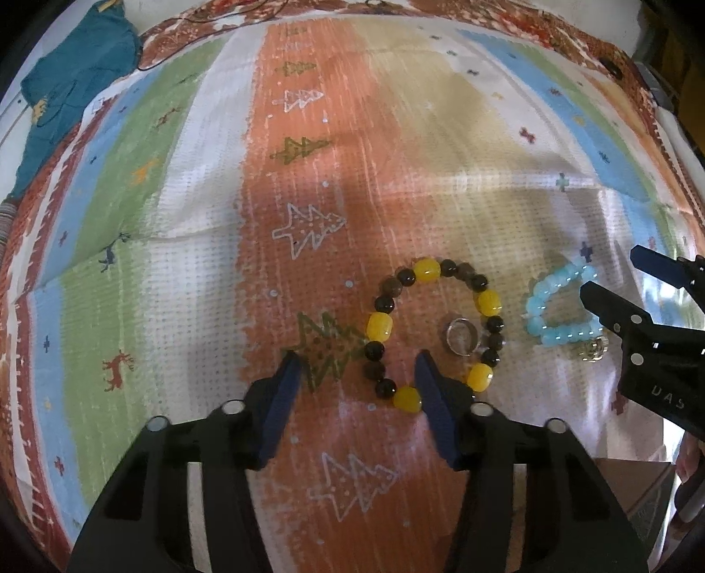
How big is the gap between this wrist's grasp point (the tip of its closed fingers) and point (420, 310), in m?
0.041

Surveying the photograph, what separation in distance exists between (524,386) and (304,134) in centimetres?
21.3

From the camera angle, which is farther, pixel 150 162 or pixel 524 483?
pixel 150 162

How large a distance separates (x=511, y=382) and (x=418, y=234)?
0.096 metres

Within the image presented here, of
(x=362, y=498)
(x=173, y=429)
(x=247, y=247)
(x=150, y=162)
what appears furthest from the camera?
(x=150, y=162)

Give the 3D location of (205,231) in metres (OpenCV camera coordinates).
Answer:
(-0.091, -0.035, 0.141)

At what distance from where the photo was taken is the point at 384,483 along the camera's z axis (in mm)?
104

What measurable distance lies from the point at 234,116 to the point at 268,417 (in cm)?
22.2

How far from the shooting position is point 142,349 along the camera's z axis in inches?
4.62

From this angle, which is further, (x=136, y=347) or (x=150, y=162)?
(x=150, y=162)

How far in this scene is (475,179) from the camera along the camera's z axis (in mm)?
154

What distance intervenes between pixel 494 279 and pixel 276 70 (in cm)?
27.5

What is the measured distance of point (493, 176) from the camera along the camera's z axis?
15.5 cm

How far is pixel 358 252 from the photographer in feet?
0.464

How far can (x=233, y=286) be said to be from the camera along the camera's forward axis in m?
0.132

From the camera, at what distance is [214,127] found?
170mm

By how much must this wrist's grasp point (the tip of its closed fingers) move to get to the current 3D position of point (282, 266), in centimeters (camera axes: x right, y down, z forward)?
(-3.9, -4.7, 0.7)

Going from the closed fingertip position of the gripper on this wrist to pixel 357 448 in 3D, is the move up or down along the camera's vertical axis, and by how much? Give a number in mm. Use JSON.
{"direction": "down", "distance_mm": 38}

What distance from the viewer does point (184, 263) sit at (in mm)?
133

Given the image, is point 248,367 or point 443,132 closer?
point 248,367

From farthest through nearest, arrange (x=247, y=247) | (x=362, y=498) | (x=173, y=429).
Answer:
(x=247, y=247) > (x=362, y=498) > (x=173, y=429)

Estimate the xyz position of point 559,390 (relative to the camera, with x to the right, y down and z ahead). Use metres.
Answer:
(0.119, 0.059, 0.119)

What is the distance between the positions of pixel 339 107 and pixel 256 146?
7.2 centimetres

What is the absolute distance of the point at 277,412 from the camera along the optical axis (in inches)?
3.21

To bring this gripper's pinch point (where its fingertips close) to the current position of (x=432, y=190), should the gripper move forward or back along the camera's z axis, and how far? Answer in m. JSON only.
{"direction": "forward", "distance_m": 0.022}

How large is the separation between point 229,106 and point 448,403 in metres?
0.265

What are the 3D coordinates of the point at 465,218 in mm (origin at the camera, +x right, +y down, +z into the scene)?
(64, -43, 148)
